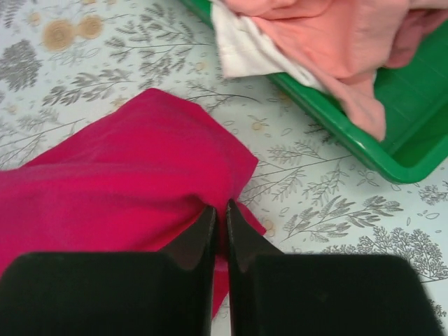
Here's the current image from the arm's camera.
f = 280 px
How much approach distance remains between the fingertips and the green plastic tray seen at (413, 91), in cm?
14.1 cm

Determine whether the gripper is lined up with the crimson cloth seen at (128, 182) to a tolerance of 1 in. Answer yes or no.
no

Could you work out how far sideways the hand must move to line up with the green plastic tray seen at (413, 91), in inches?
right 7.0 in

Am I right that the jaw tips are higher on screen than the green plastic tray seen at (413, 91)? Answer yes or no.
no

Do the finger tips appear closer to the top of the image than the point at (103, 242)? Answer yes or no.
yes

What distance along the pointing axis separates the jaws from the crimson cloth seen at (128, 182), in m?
0.012 m

